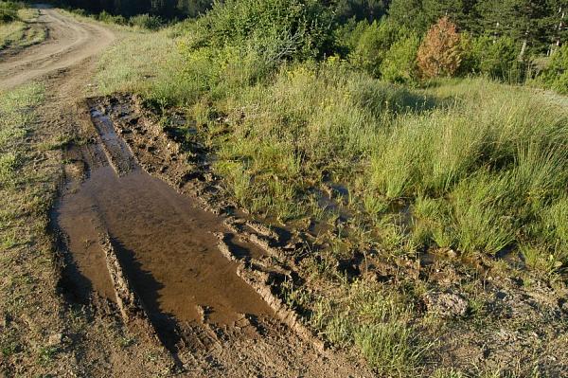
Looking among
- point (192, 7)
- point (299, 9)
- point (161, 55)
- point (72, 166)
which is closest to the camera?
point (72, 166)

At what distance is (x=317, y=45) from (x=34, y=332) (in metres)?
8.37

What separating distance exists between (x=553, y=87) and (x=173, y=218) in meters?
7.69

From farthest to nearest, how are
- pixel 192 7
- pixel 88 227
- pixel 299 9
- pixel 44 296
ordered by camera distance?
pixel 192 7, pixel 299 9, pixel 88 227, pixel 44 296

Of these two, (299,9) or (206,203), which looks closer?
(206,203)

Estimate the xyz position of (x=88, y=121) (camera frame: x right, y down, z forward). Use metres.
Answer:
(-3.47, -1.19, 7.36)

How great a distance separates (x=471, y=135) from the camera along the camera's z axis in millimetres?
5023

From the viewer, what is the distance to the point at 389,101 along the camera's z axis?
7.64 m

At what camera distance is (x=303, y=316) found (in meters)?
3.16

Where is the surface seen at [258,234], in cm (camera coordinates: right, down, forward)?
(-26, 47, 428)

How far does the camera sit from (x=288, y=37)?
9641 mm

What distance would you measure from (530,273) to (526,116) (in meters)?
2.49

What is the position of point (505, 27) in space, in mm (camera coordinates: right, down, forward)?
(18847, -13663, 35250)

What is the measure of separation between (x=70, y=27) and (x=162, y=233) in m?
25.9

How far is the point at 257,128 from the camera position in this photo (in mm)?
6586

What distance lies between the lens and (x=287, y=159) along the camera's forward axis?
564 centimetres

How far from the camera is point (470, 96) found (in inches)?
300

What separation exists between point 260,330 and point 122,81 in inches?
338

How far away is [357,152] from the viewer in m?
5.97

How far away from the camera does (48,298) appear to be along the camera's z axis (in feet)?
10.6

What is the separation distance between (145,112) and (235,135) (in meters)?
2.21

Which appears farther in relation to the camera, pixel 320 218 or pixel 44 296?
pixel 320 218

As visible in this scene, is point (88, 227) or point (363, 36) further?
point (363, 36)
